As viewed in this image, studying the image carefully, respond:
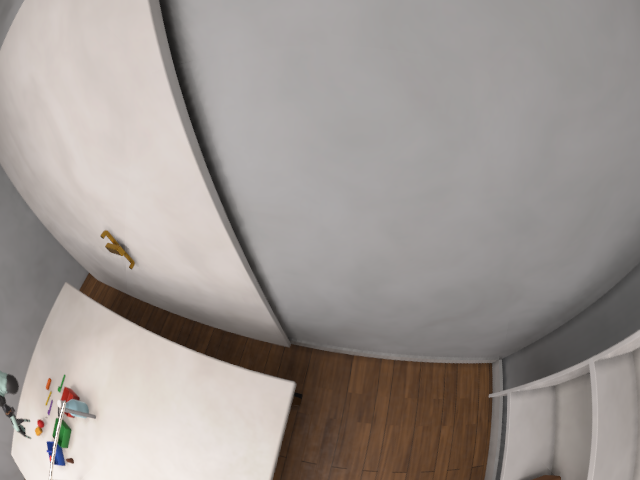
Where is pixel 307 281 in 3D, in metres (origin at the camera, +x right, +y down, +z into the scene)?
(-0.047, 0.156, 0.924)

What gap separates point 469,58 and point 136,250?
53.47 inches

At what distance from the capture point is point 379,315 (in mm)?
1047

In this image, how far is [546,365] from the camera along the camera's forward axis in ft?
2.963

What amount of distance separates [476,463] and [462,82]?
2.121 meters

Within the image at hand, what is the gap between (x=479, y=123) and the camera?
0.353 m

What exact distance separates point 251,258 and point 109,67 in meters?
0.753

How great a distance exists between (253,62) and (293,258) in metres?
0.600

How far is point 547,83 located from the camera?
240 mm

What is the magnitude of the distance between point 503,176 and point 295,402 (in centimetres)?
143.7

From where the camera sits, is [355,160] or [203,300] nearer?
[355,160]

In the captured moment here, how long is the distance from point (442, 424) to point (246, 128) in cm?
195.3

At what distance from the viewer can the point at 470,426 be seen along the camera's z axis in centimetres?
117.1

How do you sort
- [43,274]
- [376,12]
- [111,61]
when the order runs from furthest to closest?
[43,274] → [111,61] → [376,12]

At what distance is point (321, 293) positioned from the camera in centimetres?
97.9

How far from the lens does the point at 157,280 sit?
121.3 centimetres

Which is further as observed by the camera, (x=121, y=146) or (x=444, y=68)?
(x=121, y=146)

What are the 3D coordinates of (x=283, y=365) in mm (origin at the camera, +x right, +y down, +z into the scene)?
(-259, 890, 1594)

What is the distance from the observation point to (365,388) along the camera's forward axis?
146.3cm

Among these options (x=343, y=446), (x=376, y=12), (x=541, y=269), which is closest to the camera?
(x=376, y=12)

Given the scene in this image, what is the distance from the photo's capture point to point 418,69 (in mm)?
315

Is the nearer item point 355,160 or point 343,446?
point 355,160

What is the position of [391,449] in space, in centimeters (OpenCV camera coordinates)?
(46.6, 136.6, 116.5)
